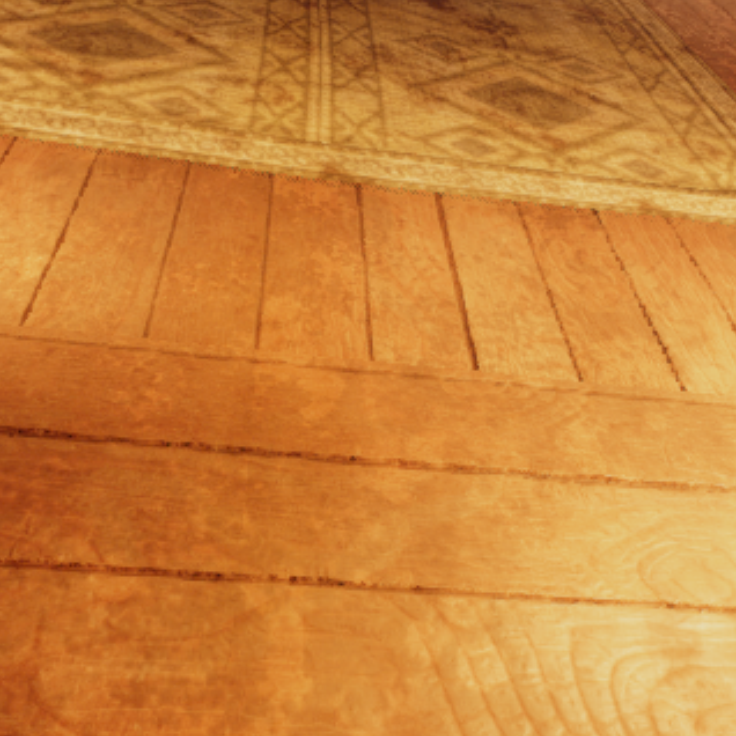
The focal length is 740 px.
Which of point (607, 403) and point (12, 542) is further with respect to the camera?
point (607, 403)

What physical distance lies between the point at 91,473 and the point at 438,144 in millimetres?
1496

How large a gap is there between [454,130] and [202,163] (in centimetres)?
85

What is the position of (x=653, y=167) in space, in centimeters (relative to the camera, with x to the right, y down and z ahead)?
(95, -68, 244)

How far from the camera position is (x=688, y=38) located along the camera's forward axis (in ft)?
11.7

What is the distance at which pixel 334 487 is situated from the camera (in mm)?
1407

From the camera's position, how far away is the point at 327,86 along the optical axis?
2422 millimetres

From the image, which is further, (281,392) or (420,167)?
(420,167)

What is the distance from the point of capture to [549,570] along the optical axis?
54.4 inches

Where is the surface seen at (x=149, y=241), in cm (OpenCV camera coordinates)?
(-54, -32, 177)

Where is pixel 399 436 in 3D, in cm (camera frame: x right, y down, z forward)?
(6, 12, 151)

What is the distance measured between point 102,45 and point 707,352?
208cm

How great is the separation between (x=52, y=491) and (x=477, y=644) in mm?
745

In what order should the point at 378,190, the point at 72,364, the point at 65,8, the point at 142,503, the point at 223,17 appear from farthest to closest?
the point at 223,17 > the point at 65,8 > the point at 378,190 > the point at 72,364 > the point at 142,503

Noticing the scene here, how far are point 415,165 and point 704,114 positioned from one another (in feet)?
4.54

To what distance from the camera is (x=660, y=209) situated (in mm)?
2266

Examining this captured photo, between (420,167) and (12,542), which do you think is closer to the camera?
(12,542)

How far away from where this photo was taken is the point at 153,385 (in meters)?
1.48

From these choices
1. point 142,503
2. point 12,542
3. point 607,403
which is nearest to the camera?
point 12,542

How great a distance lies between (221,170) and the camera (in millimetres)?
2032

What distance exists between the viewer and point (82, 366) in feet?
4.84

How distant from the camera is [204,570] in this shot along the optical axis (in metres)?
1.25

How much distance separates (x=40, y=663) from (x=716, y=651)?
1.07m
